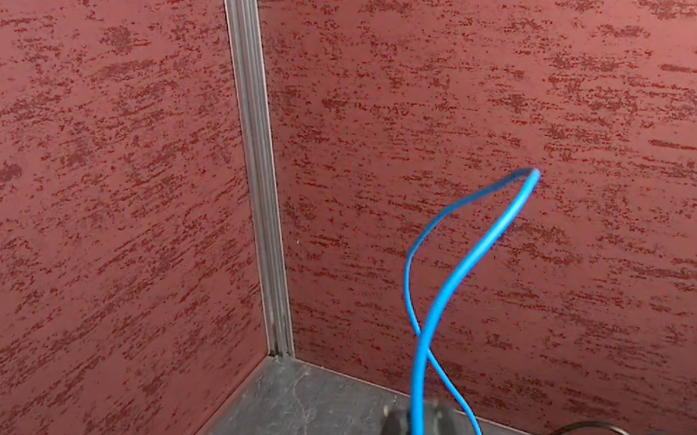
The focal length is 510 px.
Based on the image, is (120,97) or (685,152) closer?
(685,152)

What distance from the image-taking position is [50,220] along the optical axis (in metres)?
0.615

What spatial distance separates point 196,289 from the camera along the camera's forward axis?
84.4 centimetres

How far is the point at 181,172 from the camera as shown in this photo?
2.509 ft

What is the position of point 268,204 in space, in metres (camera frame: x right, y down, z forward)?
(-0.130, -0.028, 0.915)

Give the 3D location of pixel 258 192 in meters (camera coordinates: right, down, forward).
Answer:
(-0.146, -0.046, 0.905)

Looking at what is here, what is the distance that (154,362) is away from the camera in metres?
0.802

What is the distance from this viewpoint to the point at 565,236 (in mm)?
691

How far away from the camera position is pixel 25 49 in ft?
1.794

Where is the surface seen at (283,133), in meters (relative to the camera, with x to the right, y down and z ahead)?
(-0.101, -0.134, 0.859)

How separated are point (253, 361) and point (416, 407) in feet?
3.131

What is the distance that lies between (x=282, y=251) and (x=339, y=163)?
21.3cm

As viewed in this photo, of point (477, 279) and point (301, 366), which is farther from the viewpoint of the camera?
point (301, 366)

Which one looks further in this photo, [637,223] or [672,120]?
[637,223]

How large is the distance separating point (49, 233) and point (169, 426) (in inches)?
14.38

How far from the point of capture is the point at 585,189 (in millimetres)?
650

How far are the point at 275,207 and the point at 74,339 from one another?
345 millimetres

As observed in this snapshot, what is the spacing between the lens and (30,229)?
59.8cm

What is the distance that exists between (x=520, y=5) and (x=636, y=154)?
228 mm

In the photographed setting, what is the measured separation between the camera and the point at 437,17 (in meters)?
0.652

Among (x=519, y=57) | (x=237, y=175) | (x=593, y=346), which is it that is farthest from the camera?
(x=237, y=175)

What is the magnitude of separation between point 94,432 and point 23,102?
0.397 m

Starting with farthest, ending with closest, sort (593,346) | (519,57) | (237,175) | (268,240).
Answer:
(268,240), (237,175), (593,346), (519,57)
